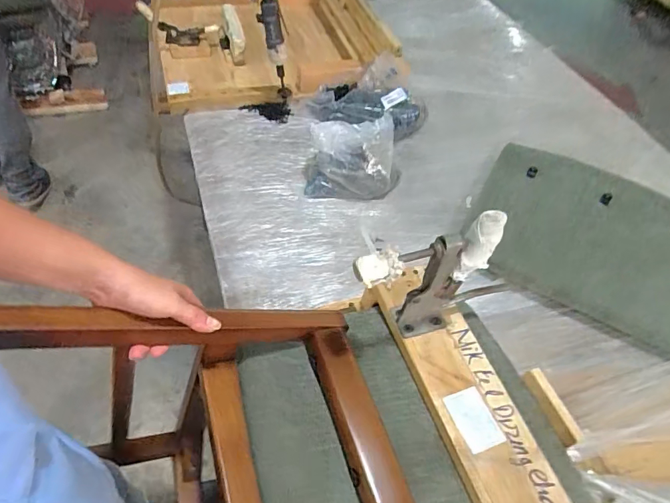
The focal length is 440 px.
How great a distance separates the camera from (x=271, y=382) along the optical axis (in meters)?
0.57

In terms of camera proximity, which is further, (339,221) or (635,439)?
(339,221)

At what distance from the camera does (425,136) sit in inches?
42.38

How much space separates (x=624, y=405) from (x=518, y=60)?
1.04 meters

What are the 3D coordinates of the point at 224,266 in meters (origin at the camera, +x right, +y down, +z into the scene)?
(-0.200, 0.027, 0.787)

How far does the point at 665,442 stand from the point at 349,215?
0.63 metres

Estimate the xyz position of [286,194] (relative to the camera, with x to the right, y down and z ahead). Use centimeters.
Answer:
(-10.5, -12.2, 93.4)

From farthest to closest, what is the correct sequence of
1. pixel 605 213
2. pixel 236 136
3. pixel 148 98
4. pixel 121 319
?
pixel 148 98
pixel 236 136
pixel 605 213
pixel 121 319

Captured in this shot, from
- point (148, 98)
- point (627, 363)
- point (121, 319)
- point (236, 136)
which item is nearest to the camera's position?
point (121, 319)

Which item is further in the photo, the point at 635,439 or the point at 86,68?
the point at 86,68

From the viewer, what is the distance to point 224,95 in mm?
1088

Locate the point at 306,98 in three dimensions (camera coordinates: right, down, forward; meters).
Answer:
(-0.073, -0.388, 1.113)

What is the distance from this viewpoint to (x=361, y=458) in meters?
0.53

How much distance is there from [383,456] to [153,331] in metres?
0.31

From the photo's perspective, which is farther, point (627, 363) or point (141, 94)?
point (141, 94)

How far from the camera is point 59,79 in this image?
7.058 ft

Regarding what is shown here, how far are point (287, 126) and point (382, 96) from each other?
24.0cm

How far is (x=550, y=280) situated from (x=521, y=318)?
0.307ft

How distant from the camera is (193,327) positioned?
0.48 meters

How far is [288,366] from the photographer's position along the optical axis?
589 millimetres

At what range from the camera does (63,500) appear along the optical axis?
0.28m

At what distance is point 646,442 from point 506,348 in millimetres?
226

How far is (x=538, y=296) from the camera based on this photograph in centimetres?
81.4
